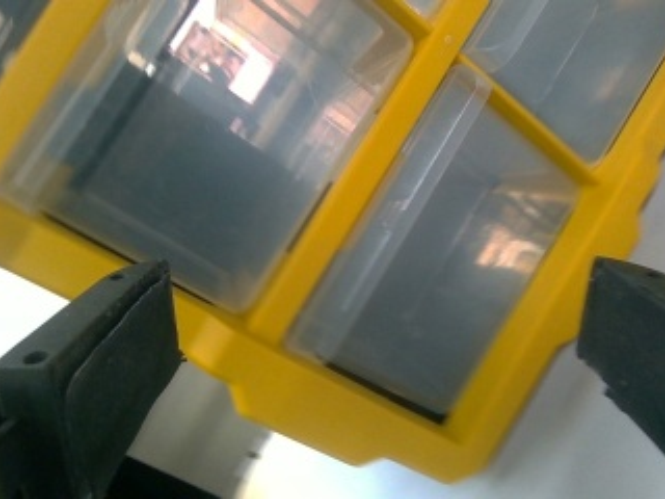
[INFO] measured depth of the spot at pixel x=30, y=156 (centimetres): 12
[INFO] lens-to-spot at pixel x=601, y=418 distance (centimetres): 16
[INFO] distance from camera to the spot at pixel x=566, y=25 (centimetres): 18
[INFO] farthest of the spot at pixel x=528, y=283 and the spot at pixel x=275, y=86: spot at pixel x=528, y=283
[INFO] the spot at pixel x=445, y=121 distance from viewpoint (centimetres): 16
